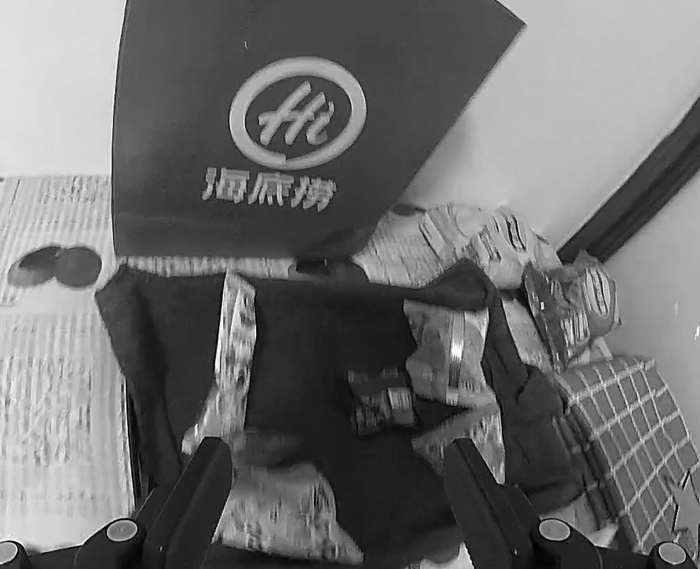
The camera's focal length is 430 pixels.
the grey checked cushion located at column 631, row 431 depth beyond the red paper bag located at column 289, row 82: 17.2 centimetres
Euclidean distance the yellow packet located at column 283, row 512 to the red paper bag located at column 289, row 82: 23.5 centimetres
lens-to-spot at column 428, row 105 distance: 26.7 centimetres
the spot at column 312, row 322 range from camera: 33.6 centimetres
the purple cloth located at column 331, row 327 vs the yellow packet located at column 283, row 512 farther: The purple cloth
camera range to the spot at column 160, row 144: 24.1 centimetres
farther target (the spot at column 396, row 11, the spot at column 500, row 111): The spot at column 500, row 111
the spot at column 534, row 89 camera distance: 41.6 centimetres
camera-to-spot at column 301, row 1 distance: 18.6 centimetres
